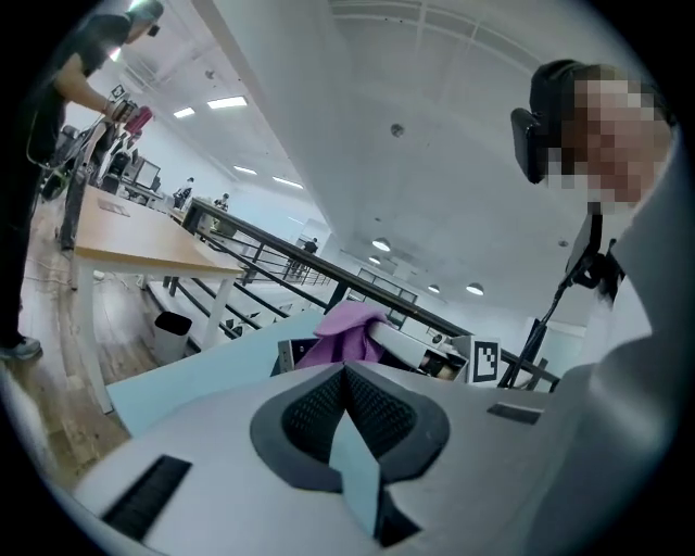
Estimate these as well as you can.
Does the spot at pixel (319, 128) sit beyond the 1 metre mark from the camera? yep
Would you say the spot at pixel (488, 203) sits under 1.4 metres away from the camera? nope
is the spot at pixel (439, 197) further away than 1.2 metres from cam yep
